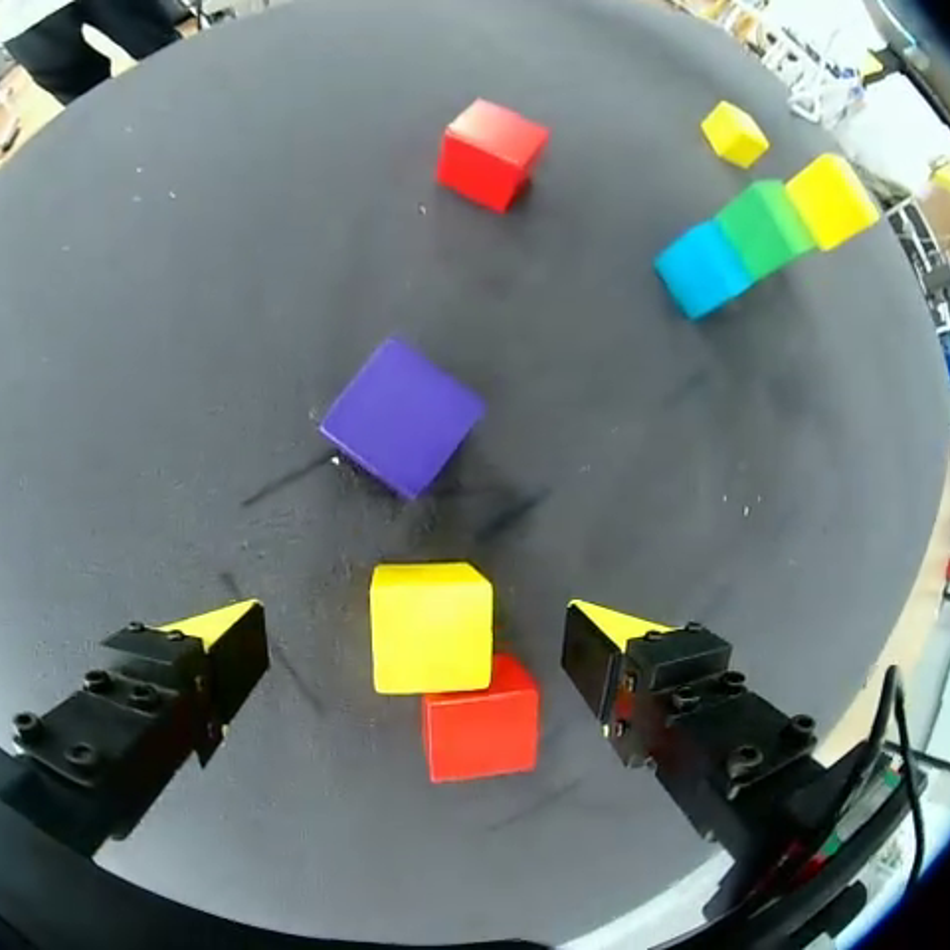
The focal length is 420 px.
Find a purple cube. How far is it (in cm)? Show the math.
Position in the image: (402, 414)
Edges: (351, 381), (452, 456)
Size in the image = √((452 - 351)² + (456 - 381)²) = 126 px
Real size ≈ 3.0 cm
Depth = focal length · real size / size in the image = 420 · 3.0 / 126 = 10.0 cm
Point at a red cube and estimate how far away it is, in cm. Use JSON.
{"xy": [479, 721], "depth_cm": 9.4}
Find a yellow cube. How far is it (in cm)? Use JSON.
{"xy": [430, 626], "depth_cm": 9.4}
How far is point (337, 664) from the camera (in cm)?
11.9
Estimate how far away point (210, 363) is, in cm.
12.4
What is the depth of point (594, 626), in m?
0.087
